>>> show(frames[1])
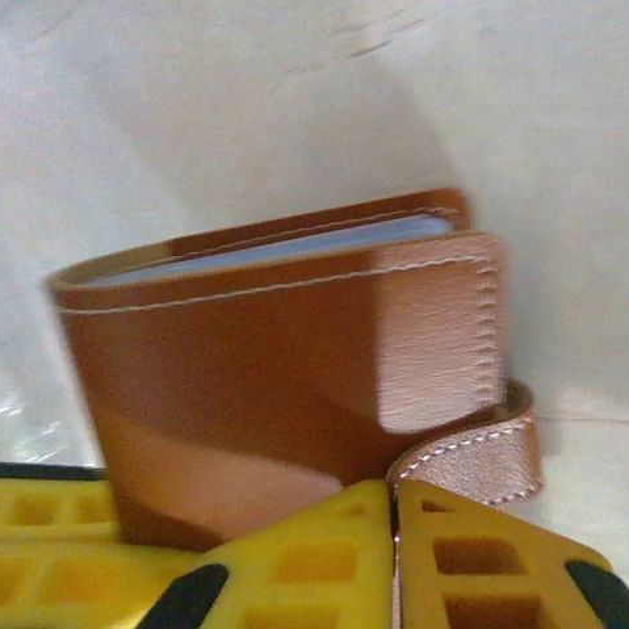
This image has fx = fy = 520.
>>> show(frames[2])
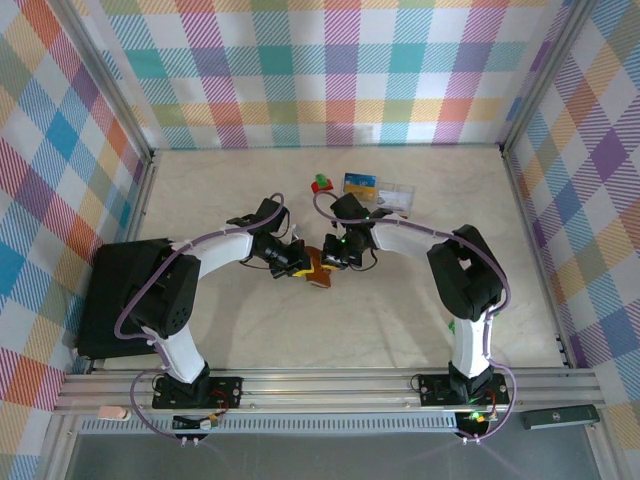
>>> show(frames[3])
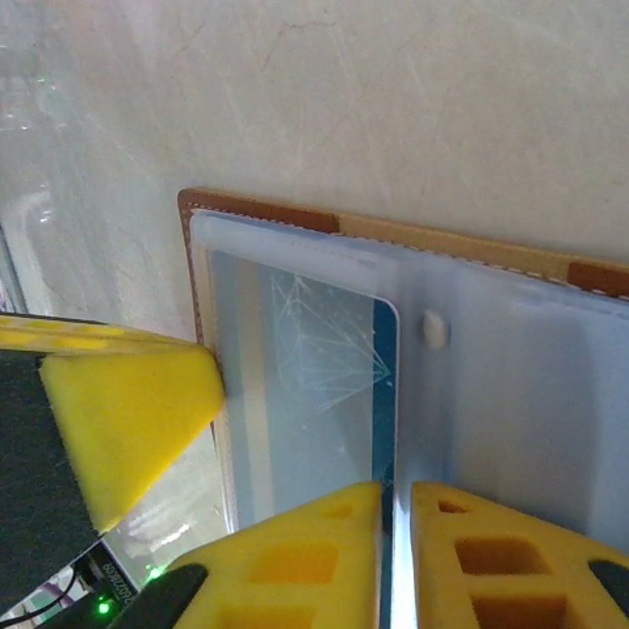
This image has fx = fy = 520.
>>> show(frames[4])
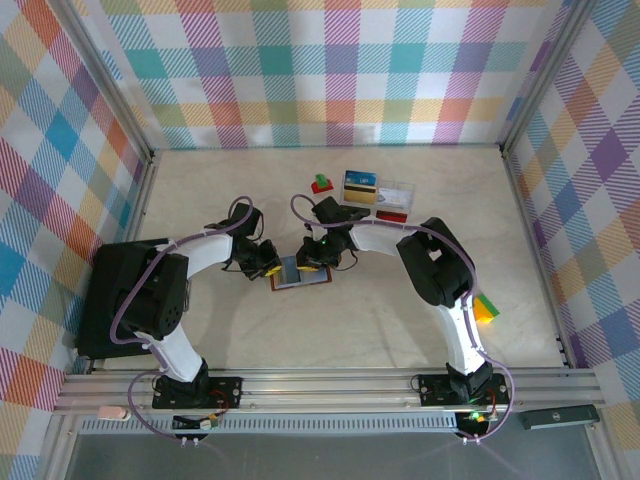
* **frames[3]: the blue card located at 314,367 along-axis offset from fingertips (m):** 0.023
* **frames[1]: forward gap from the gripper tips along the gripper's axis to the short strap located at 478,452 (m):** 0.006
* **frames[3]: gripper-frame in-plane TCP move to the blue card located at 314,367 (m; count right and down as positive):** (-0.016, -0.016)
